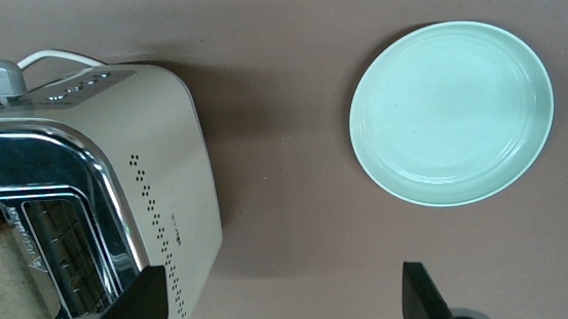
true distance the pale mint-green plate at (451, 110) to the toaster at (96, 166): 324 millimeters
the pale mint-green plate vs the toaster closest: The toaster
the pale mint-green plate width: 198 millimeters
